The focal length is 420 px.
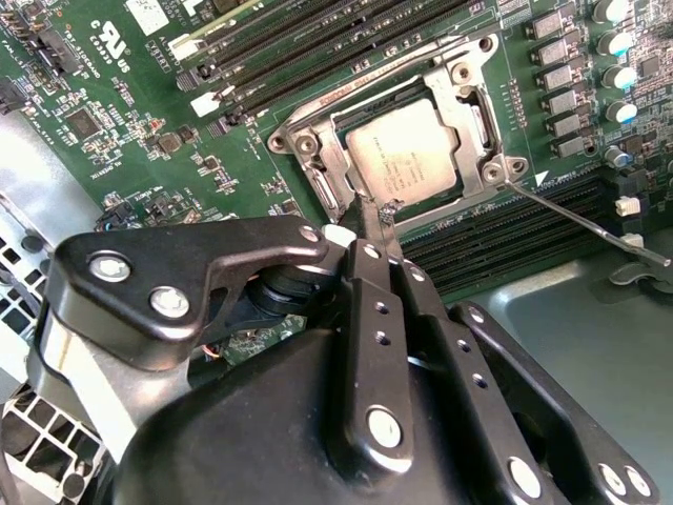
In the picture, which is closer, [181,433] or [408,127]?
[181,433]

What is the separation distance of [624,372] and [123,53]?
0.788 ft

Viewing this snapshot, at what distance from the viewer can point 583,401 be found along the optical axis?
16.4 centimetres

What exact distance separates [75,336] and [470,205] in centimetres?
17.2

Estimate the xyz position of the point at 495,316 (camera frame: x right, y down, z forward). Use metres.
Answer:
(0.083, 0.034, 0.215)

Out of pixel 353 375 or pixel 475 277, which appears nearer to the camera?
pixel 353 375

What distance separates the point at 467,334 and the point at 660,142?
0.158 m

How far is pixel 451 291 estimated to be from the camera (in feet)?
0.743

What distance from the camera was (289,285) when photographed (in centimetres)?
10.9

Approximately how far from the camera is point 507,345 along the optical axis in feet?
0.350

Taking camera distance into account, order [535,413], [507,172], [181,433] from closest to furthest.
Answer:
[181,433] < [535,413] < [507,172]

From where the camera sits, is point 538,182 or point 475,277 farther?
point 475,277

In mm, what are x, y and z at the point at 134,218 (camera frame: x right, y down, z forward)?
(-100, -16, 206)

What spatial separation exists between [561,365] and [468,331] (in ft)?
0.355

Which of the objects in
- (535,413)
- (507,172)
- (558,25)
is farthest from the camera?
(507,172)

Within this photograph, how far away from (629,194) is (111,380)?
7.92 inches

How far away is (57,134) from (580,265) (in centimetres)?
26.2

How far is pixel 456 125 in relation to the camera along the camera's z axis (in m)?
0.172

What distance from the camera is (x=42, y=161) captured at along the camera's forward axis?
0.206m

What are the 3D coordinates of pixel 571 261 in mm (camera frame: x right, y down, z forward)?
(125, 6, 218)

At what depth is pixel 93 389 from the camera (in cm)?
6.7

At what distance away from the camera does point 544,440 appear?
90mm

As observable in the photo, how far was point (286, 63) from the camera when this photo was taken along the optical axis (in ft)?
0.543
